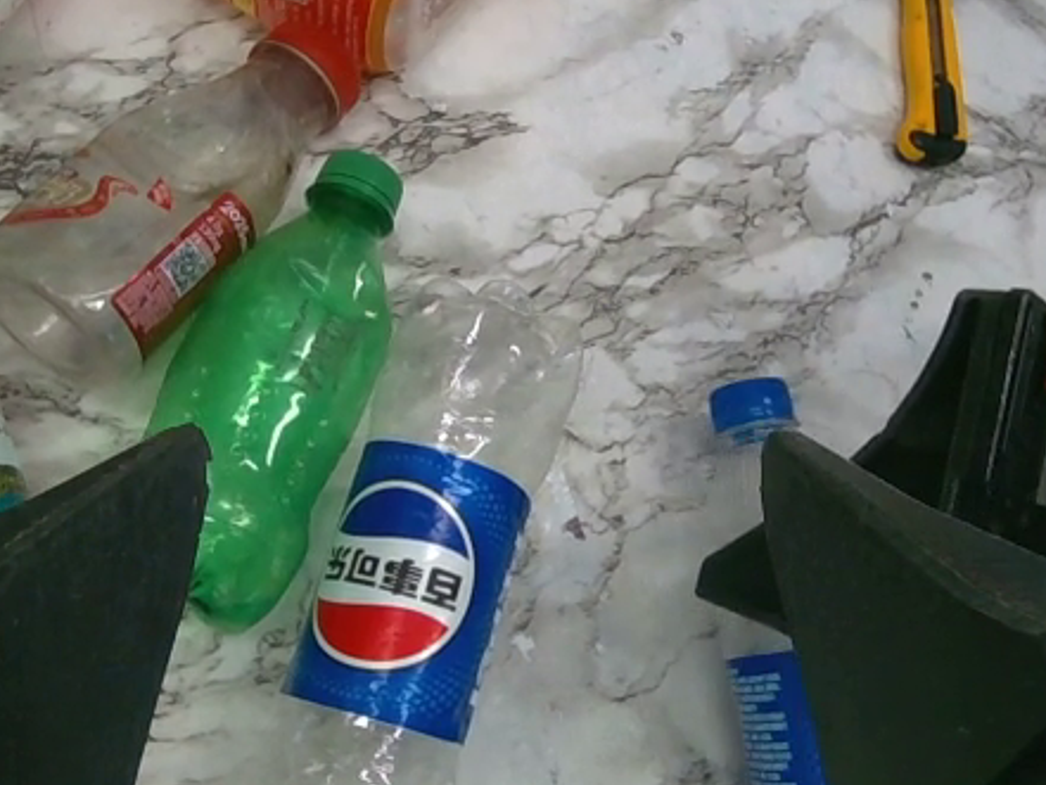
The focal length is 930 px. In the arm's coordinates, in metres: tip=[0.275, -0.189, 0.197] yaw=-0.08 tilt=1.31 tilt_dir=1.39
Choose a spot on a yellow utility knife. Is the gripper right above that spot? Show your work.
Yellow utility knife: at (935, 131)
Going straight down, the gripper lands at: (350, 578)
Offset right in the picture ≈ 0.277 m
Offset up in the picture ≈ 0.233 m
Picture right, in the arm's axes = (cos(yaw), sin(yaw)) = (cos(-0.08), sin(-0.08)) = (0.997, -0.080)
Picture up, in the arm's axes = (-sin(yaw), cos(yaw)) = (0.080, 0.997)
Move = offset right * picture right + offset up * picture up = 0.277 * (0.997, -0.080) + 0.233 * (0.080, 0.997) = (0.295, 0.210) m
Goal = tip + move = (0.275, -0.189) + (0.295, 0.210) = (0.570, 0.021) m
Distance to move = sqrt(0.295^2 + 0.210^2) = 0.362 m
Lined up (within 0.02 m)? 0.362 >= 0.02, so no
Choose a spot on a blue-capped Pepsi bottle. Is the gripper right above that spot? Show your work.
Blue-capped Pepsi bottle: at (482, 371)
Going straight down, the gripper lands at: (350, 578)
Offset right in the picture ≈ 0.035 m
Offset up in the picture ≈ 0.063 m
Picture right, in the arm's axes = (cos(yaw), sin(yaw)) = (cos(-0.08), sin(-0.08)) = (0.997, -0.080)
Picture up, in the arm's axes = (-sin(yaw), cos(yaw)) = (0.080, 0.997)
Move = offset right * picture right + offset up * picture up = 0.035 * (0.997, -0.080) + 0.063 * (0.080, 0.997) = (0.040, 0.060) m
Goal = tip + move = (0.275, -0.189) + (0.040, 0.060) = (0.315, -0.129) m
Distance to move = sqrt(0.040^2 + 0.060^2) = 0.072 m
Lined up (within 0.02 m)? 0.072 >= 0.02, so no
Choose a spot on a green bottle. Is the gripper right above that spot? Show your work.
Green bottle: at (276, 364)
Going straight down, the gripper lands at: (350, 578)
Offset right in the picture ≈ -0.027 m
Offset up in the picture ≈ 0.058 m
Picture right, in the arm's axes = (cos(yaw), sin(yaw)) = (cos(-0.08), sin(-0.08)) = (0.997, -0.080)
Picture up, in the arm's axes = (-sin(yaw), cos(yaw)) = (0.080, 0.997)
Move = offset right * picture right + offset up * picture up = -0.027 * (0.997, -0.080) + 0.058 * (0.080, 0.997) = (-0.022, 0.060) m
Goal = tip + move = (0.275, -0.189) + (-0.022, 0.060) = (0.253, -0.129) m
Distance to move = sqrt((-0.022)^2 + 0.060^2) = 0.064 m
Lined up (within 0.02 m)? 0.064 >= 0.02, so no
